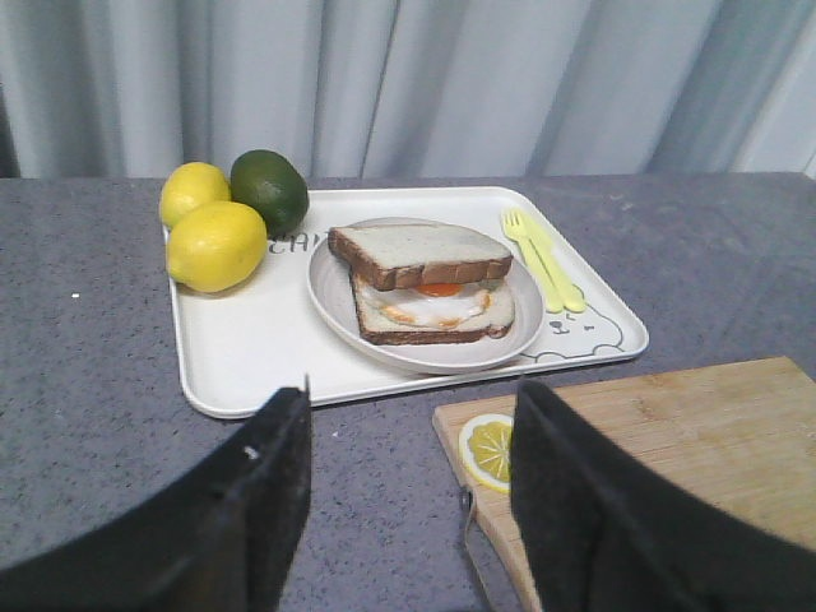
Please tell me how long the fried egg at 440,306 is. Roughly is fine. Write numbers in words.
Four inches.

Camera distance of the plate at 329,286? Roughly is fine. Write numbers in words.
Twenty-one inches.

